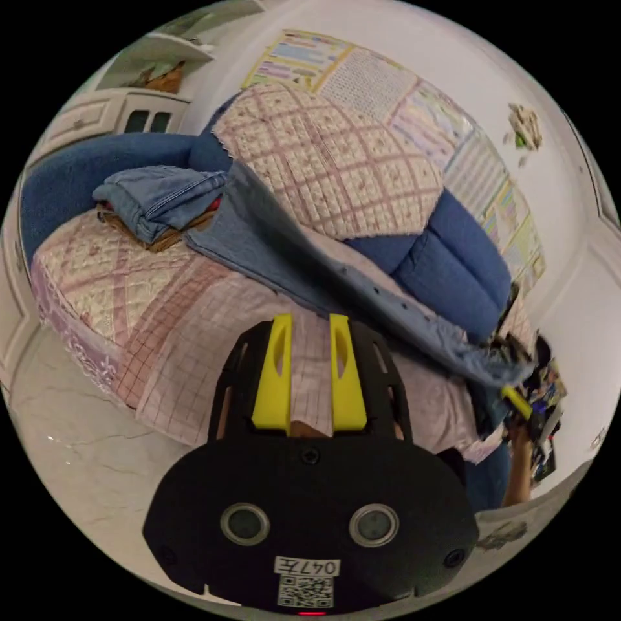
In this image, the depth of the spot at x=163, y=279 is roughly 0.74 meters.
Measured from the camera, the spot at x=282, y=300 is 1.02 meters away.
The distance from the spot at x=442, y=328 to the spot at x=163, y=279 is 2.97 meters.
In this image, the depth of the spot at x=442, y=328 is roughly 2.17 meters.
The spot at x=352, y=261 has a depth from the camera of 1.96 meters.
Comparing the spot at x=187, y=402 and the spot at x=361, y=164, the more distant object is the spot at x=361, y=164.
The vector from the spot at x=447, y=318 to the spot at x=361, y=164 has a length of 2.53 meters.
